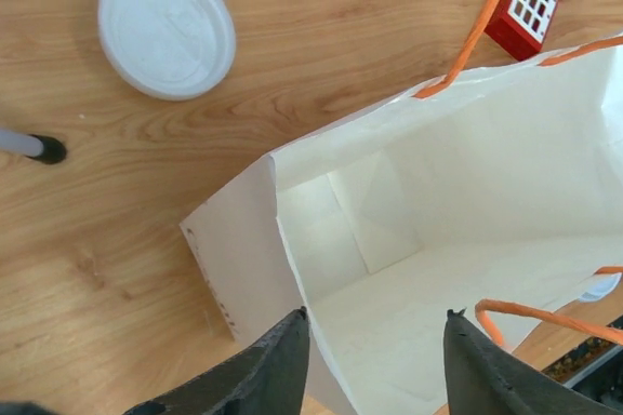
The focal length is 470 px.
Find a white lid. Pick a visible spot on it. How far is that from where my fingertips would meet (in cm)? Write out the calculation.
Where the fingertips would meet: at (376, 318), depth ~ 14.9 cm
White lid: at (167, 37), depth ~ 34.2 cm
Forward = object depth - fingertip depth = 34.2 - 14.9 = 19.3 cm
Right of the fingertips ~ -15.6 cm
Down from the fingertips ~ -18.5 cm
Total distance = sqrt(forward**2 + right**2 + down**2) = sqrt(19.3**2 + (-15.6)**2 + (-18.5)**2) = 31.0 cm
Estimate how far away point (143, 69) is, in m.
0.336
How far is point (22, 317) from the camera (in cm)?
33.2
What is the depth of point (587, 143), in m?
0.272
